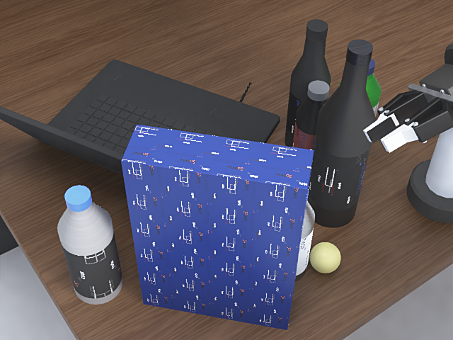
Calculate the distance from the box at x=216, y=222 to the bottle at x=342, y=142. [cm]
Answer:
22.3
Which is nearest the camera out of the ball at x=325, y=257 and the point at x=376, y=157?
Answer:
ball at x=325, y=257
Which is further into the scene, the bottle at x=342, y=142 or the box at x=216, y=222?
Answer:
bottle
